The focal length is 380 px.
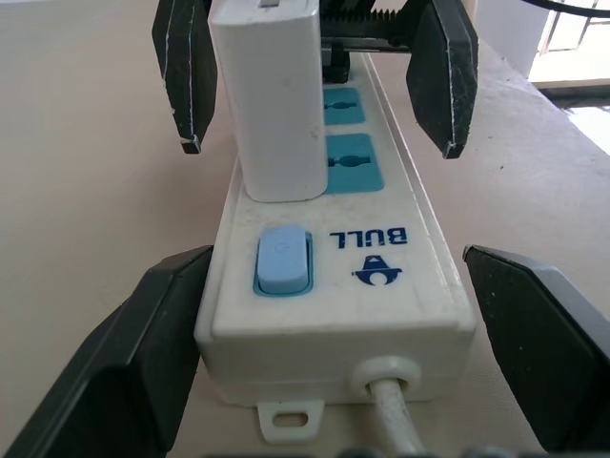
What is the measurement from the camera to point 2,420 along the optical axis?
10.1 cm

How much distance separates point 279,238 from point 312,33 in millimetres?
45

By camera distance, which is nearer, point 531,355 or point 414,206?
point 531,355

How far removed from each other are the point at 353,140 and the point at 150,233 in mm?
89

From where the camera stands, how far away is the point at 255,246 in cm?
9.1

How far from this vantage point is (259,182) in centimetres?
10.0

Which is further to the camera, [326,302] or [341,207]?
[341,207]

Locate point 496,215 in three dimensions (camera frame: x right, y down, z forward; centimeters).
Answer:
(7.3, -0.6, 14.3)

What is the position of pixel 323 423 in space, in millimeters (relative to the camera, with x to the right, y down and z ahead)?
(5, 48, 92)

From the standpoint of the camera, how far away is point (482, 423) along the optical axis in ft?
0.293

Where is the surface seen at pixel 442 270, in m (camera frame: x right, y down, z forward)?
(0.029, 0.009, 0.080)

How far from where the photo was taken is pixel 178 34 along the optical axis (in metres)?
0.101

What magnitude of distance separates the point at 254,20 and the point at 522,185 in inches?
5.13

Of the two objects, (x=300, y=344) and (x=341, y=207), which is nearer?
(x=300, y=344)

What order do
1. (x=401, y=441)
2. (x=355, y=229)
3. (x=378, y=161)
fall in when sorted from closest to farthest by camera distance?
1. (x=401, y=441)
2. (x=355, y=229)
3. (x=378, y=161)

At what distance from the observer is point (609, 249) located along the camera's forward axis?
0.414 ft

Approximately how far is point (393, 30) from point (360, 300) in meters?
0.116

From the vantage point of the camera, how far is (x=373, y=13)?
5.76 inches

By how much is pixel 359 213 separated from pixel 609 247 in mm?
95

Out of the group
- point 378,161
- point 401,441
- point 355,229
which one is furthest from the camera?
point 378,161

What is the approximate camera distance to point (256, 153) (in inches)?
3.72

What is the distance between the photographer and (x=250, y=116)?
0.088m

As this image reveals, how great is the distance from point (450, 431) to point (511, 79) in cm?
22.1
